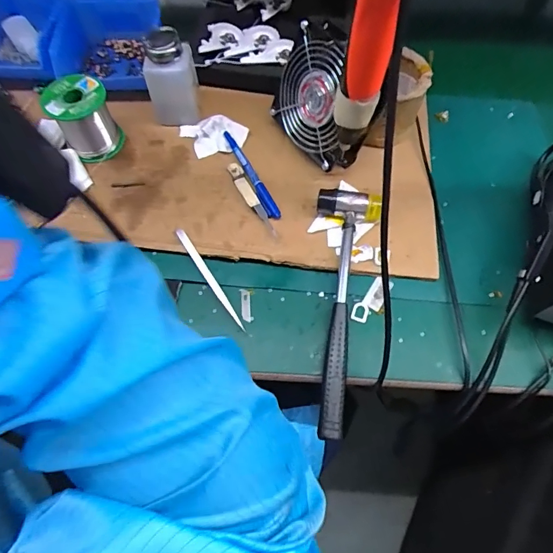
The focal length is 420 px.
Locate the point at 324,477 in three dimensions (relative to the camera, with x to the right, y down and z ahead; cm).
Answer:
(11.8, 49.2, 102.7)

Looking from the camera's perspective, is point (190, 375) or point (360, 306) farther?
point (360, 306)

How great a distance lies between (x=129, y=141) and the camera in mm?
518

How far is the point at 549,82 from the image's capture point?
2.002ft

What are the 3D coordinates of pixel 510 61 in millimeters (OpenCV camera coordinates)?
(360, -331, 646)

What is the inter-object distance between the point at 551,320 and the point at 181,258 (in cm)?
38.2

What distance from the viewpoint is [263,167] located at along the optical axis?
52.3 cm

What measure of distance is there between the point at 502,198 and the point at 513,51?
1.036 feet

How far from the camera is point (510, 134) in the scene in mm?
543

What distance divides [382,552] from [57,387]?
103.1cm

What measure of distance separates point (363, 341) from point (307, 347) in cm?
5.8

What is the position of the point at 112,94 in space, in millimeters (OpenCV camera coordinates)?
(-213, -236, 545)

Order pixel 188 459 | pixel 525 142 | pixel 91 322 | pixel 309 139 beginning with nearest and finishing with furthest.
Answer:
pixel 91 322 → pixel 188 459 → pixel 309 139 → pixel 525 142

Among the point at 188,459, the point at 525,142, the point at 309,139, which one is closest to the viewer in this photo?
the point at 188,459

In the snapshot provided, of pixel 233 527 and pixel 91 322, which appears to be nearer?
pixel 91 322

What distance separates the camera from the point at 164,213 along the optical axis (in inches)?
18.66

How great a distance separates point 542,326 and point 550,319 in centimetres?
1.8

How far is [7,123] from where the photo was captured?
0.496 ft

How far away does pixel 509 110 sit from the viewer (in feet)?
1.832

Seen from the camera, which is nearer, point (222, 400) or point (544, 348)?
point (222, 400)

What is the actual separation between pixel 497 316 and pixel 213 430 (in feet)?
1.202

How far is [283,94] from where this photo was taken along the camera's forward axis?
50.3 centimetres

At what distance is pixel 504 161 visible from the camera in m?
0.523
